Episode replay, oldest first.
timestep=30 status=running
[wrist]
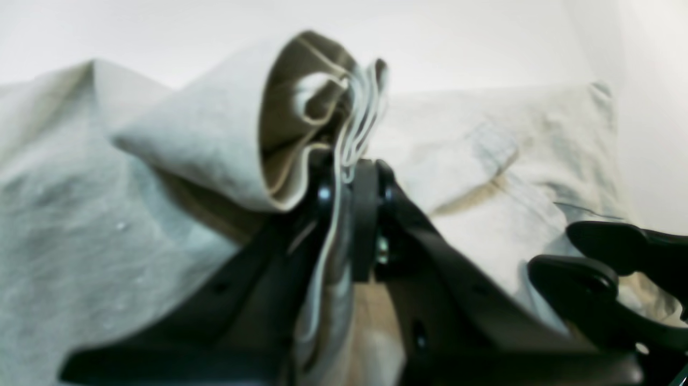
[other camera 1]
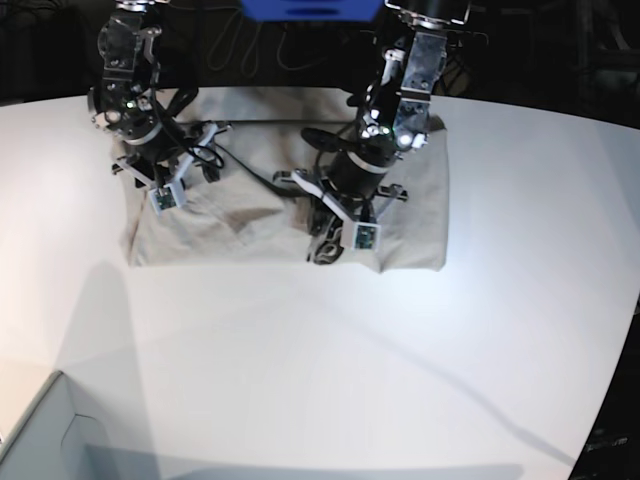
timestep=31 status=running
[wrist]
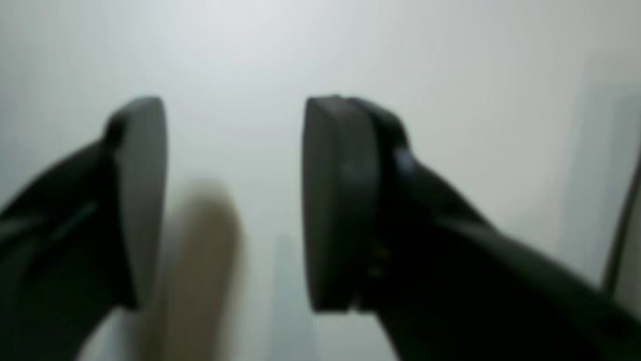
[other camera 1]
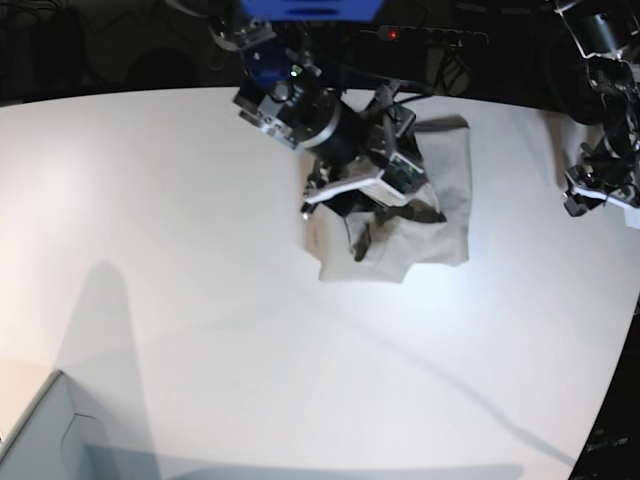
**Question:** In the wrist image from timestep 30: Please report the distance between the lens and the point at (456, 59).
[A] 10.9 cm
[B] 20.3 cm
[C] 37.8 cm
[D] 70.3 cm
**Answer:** B

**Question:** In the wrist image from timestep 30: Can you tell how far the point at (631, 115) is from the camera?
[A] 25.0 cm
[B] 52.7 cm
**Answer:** A

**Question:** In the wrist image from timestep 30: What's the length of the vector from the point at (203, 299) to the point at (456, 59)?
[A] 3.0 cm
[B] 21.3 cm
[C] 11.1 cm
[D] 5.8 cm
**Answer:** B

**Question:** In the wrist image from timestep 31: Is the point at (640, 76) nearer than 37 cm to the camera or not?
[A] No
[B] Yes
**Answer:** B

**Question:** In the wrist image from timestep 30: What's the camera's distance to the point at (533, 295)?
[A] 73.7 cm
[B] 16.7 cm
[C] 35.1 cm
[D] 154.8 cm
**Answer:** B

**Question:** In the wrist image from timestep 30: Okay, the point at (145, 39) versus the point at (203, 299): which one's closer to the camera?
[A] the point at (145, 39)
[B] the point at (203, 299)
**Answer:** B

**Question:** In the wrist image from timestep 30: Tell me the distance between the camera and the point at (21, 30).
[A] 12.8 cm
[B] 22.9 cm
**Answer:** A

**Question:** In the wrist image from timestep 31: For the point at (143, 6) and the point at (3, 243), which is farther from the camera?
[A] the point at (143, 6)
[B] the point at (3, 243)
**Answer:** A

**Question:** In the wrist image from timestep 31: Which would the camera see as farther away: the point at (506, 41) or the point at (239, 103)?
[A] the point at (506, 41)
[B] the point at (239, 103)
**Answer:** A

